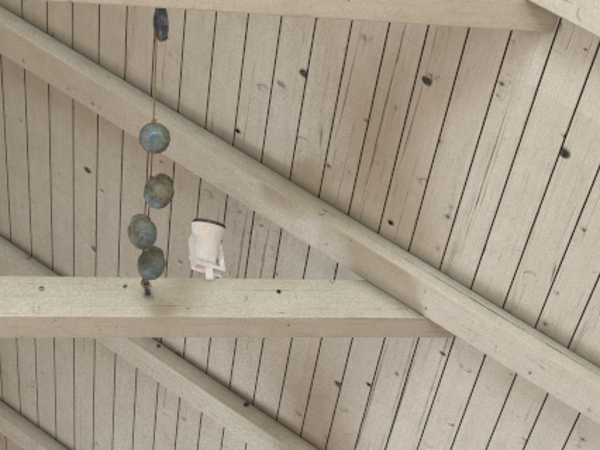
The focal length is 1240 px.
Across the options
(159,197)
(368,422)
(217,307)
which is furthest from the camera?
(368,422)

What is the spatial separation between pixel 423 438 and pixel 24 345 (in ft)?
3.77

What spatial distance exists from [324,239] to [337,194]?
0.26ft

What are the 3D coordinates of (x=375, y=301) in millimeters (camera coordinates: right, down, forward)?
(124, 127, 2037)

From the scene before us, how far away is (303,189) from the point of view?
2.11 metres

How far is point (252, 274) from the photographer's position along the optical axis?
91.1 inches

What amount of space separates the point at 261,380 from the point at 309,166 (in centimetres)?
56

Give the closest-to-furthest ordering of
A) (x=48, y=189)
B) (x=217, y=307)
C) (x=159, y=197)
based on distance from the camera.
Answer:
(x=159, y=197) → (x=217, y=307) → (x=48, y=189)

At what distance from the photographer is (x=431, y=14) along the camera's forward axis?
1.63 metres

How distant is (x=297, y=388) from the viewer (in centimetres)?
240

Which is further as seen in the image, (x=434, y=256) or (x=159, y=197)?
(x=434, y=256)

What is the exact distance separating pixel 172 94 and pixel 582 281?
0.80 metres

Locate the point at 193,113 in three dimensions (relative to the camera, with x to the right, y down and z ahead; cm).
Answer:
(-18, -19, 219)

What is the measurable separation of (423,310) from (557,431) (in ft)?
1.00

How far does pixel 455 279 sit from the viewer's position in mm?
1998

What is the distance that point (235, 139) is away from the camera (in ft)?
7.09

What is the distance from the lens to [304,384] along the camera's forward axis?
2.38m

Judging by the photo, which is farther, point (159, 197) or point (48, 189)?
point (48, 189)

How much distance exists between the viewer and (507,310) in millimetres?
1959

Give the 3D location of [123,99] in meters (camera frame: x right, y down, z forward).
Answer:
(-0.31, -0.22, 2.23)

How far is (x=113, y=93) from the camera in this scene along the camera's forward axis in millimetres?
2235

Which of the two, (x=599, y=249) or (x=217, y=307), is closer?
(x=599, y=249)

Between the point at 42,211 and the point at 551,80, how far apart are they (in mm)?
1290
